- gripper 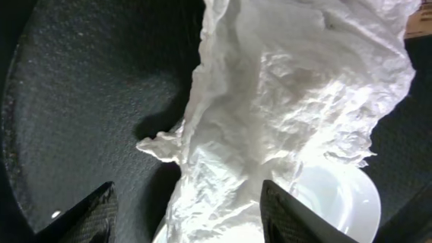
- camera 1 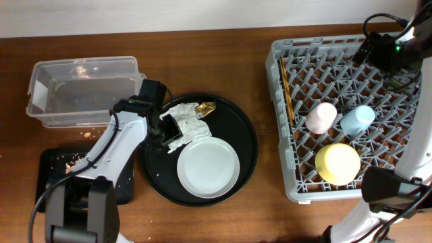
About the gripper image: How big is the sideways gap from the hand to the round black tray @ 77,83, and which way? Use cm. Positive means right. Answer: -5.8
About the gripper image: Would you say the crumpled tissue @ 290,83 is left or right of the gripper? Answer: right
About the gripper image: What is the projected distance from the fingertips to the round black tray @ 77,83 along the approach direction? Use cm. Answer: 5.0
